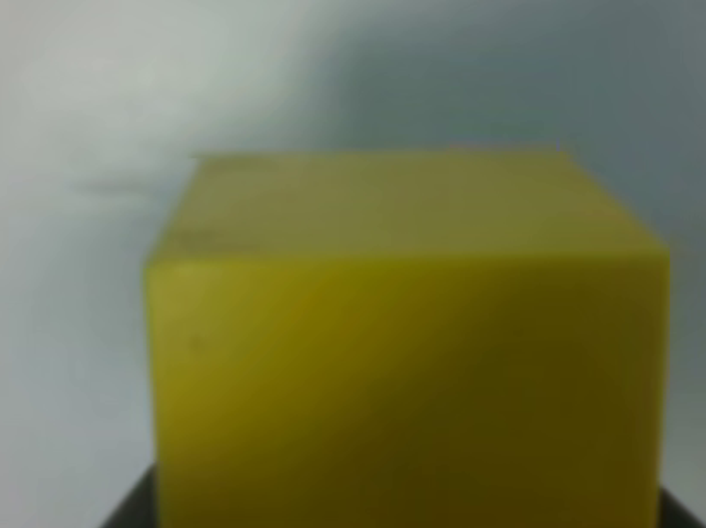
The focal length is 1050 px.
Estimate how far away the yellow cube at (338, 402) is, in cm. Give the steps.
Actual size ≈ 4.2 cm
Opposite edges: (154, 402), (662, 402)
Apparent size = 662 - 154 = 508 px
Distance = focal length × actual size / apparent size = 1050 × 4.2 / 508 = 8.7 cm
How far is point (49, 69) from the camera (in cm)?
16.9
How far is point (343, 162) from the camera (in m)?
0.12
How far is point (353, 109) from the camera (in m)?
0.17
